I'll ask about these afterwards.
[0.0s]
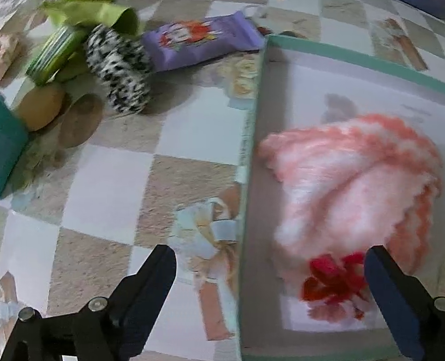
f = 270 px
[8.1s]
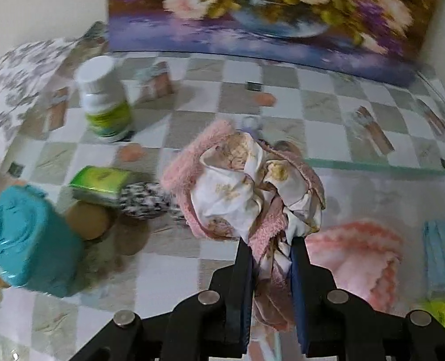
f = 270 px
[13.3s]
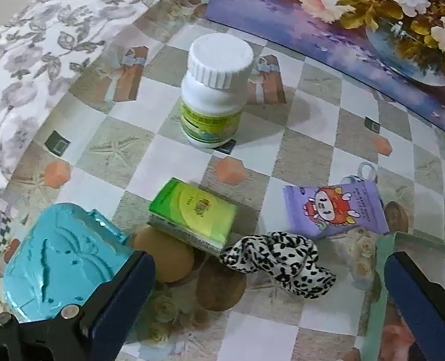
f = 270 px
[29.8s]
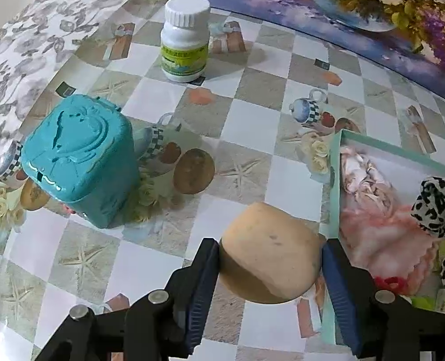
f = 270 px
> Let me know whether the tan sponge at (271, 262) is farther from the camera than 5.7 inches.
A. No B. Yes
A
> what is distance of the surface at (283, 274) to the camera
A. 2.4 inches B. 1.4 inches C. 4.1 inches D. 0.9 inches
C
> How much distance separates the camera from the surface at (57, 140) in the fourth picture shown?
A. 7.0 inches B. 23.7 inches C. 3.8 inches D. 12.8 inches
A
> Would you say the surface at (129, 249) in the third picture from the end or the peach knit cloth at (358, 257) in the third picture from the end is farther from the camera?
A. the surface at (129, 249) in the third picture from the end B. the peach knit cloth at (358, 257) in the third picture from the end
A
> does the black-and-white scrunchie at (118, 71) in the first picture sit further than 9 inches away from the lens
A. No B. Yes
A
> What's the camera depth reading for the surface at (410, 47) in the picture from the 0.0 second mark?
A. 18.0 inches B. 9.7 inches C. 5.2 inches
B
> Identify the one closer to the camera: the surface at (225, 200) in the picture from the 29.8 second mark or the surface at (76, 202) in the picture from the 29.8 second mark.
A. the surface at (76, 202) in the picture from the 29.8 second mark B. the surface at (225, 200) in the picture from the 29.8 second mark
A
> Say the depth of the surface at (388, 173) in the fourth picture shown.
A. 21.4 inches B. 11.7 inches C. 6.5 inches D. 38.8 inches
B
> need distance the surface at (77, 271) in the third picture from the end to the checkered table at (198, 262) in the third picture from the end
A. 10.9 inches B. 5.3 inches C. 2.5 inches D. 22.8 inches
B
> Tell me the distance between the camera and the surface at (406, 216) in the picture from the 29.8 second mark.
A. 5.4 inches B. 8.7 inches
B
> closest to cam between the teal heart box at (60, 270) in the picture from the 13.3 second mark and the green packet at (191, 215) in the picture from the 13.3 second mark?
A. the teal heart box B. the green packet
A
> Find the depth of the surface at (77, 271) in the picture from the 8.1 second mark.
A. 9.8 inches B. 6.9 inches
A
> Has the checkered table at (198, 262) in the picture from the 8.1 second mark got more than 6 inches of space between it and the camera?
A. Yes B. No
A
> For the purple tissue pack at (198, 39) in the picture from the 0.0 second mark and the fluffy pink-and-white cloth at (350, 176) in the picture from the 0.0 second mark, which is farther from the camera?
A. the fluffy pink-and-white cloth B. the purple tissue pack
B
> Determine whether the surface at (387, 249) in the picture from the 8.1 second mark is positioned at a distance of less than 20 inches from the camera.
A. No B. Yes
B
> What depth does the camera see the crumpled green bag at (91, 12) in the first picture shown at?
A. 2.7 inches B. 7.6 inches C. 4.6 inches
B
